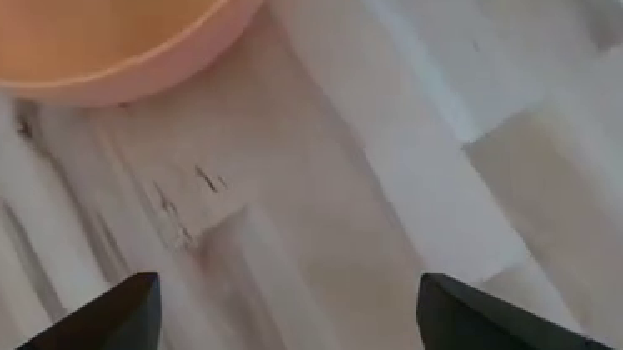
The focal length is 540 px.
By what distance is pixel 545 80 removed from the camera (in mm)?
247

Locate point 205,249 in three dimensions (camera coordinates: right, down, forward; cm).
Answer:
(-4.8, 3.4, 24.1)

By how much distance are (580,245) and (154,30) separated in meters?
0.210

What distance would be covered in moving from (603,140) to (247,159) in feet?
0.491

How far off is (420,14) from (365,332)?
14.3cm

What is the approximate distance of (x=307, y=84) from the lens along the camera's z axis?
252 millimetres

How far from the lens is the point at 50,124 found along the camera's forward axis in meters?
0.255

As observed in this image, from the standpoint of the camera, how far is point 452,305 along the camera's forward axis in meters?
0.095

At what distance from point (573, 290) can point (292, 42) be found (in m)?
0.160

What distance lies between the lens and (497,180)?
0.789 ft

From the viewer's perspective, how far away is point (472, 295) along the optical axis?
3.82 inches

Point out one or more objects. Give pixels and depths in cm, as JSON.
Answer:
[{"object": "orange bowl", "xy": [77, 9], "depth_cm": 25.7}]

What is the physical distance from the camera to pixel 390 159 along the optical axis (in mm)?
244

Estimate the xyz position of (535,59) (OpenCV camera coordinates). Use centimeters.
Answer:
(9.4, -4.9, 24.9)

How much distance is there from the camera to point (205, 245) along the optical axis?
241mm
